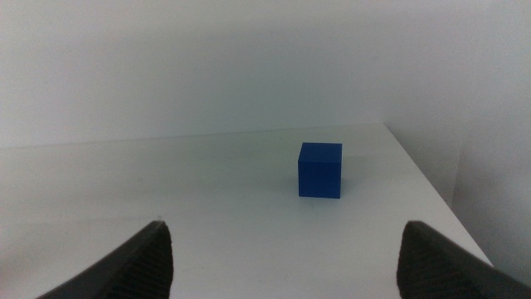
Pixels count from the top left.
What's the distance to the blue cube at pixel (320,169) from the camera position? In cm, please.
44.1 cm.

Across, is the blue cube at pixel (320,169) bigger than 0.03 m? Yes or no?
Yes.

